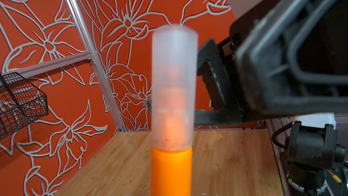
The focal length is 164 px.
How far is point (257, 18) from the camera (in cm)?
10.4
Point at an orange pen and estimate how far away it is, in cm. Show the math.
Position in the image: (171, 194)
Edge pixels: (151, 147), (191, 148)
Size in pixels = sqrt((191 - 151)**2 + (148 - 147)**2) = 40 px
Physical size ~ 1.3 cm
Distance = focal length * physical size / size in pixels = 164 * 1.3 / 40 = 5.3 cm
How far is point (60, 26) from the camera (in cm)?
67.7
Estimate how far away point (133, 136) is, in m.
0.81
